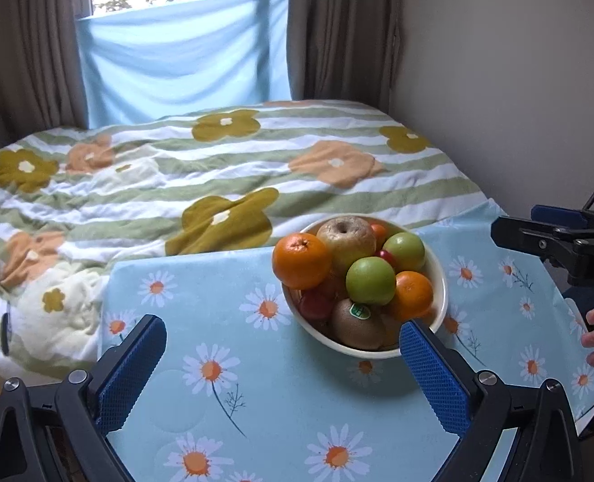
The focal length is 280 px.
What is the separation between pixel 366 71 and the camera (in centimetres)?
127.2

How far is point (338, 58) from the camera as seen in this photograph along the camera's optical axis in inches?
47.67

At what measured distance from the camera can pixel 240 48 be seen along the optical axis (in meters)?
1.17

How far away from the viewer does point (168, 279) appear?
32.7cm

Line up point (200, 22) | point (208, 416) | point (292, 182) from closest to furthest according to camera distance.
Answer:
point (208, 416)
point (292, 182)
point (200, 22)

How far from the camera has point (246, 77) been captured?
129.0 centimetres

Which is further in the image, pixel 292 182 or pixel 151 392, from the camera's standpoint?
pixel 292 182

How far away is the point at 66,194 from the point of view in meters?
0.70

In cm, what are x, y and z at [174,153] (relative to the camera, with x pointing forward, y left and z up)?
(84.7, 41.4, 29.7)

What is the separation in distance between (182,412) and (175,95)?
1.46m

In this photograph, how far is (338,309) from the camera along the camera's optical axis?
0.889 feet

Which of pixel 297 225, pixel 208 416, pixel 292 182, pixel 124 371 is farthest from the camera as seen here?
pixel 292 182

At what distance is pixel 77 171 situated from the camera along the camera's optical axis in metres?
0.79

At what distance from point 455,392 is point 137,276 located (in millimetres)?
366

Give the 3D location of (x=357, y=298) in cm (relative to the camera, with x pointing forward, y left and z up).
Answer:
(26.3, -5.9, -5.6)

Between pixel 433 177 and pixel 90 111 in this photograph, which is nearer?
pixel 433 177

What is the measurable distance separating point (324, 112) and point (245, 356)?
1062 millimetres

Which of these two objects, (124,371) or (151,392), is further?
(151,392)

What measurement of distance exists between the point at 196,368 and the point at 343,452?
0.17 m

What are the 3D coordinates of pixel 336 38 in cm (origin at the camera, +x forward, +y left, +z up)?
(111.0, -20.8, 100.6)

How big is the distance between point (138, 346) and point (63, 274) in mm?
666

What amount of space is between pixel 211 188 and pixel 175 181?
132 mm

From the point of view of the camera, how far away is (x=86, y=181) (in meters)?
0.76
